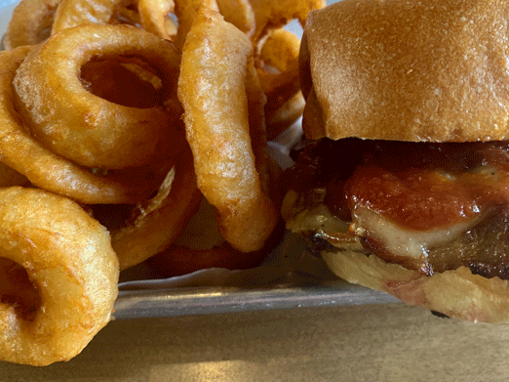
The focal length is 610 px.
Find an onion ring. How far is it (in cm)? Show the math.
Position in the image: (225, 130)
Opposite edges: (204, 15), (247, 251)
Apparent size = sqrt((247 - 204)^2 + (251 - 15)^2) = 240 px
True size: about 7.8 cm
Distance = focal length * true size / apparent size = 610 * 7.8 / 240 = 19.8 cm
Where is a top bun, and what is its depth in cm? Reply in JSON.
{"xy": [472, 63], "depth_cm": 18.0}
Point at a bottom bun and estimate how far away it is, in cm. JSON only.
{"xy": [448, 287], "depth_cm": 19.9}
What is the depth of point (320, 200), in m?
0.22
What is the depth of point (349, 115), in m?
0.19
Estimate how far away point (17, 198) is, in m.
0.19
